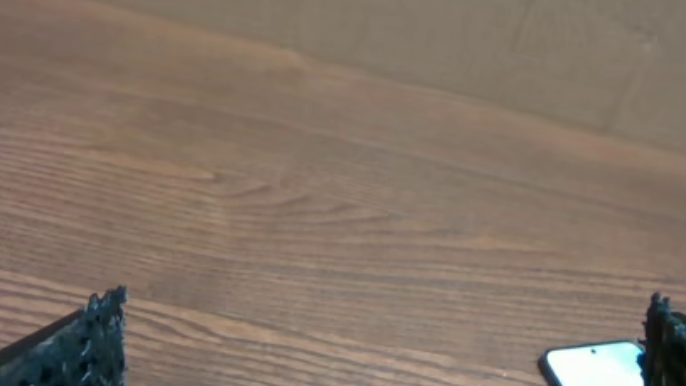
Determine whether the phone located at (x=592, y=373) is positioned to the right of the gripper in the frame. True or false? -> True.
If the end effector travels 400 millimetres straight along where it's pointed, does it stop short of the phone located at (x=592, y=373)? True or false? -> False.
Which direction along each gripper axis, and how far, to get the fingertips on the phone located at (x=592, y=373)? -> 119 millimetres to the right / 189 millimetres down / 156 millimetres forward.
